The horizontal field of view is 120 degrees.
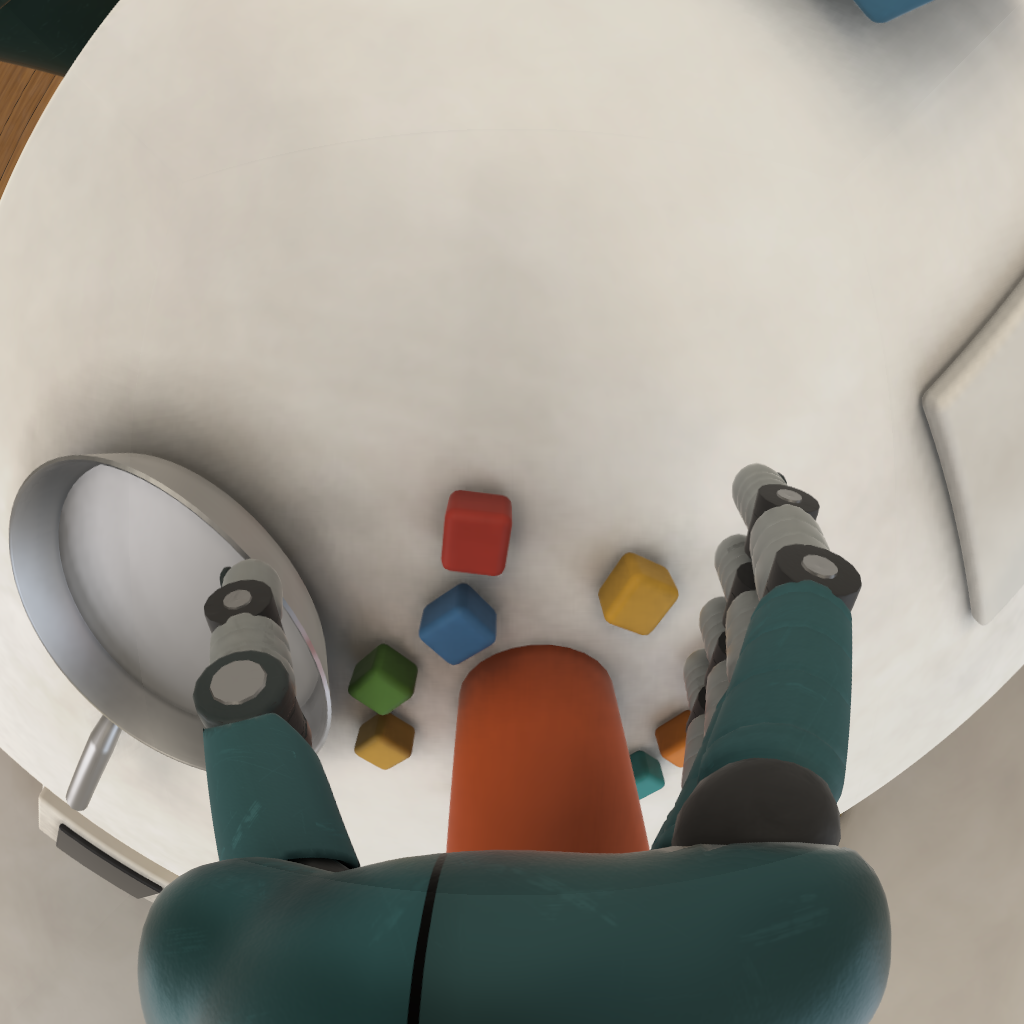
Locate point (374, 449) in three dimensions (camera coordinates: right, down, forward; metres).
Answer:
(-0.052, -0.023, 0.178)

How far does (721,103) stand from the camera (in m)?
0.12

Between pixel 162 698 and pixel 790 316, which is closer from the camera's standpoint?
pixel 790 316

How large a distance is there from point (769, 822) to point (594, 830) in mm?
128

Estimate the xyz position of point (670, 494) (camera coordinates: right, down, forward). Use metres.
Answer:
(0.063, -0.007, 0.188)

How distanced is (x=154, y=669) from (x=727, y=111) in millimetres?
391

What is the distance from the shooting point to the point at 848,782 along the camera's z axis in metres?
0.32

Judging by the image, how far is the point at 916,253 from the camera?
13.8 cm

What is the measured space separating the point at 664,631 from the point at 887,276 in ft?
0.63

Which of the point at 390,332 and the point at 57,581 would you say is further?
the point at 57,581

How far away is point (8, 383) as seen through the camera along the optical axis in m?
0.15

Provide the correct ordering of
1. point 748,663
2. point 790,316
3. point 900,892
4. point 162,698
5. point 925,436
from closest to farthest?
point 748,663 → point 790,316 → point 925,436 → point 162,698 → point 900,892

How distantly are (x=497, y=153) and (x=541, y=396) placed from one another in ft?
0.29

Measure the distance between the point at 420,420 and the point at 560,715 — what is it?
0.414ft

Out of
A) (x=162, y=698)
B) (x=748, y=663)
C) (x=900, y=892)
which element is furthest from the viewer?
(x=900, y=892)

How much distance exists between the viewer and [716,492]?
18.8cm

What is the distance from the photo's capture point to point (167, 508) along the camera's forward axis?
0.18 meters

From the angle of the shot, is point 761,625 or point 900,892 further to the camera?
point 900,892

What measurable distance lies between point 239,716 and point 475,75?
195 mm

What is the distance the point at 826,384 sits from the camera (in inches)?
6.55

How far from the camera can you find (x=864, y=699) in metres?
0.26

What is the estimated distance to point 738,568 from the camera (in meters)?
0.12

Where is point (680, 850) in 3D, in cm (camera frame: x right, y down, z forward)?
(1.5, 3.1, 3.5)
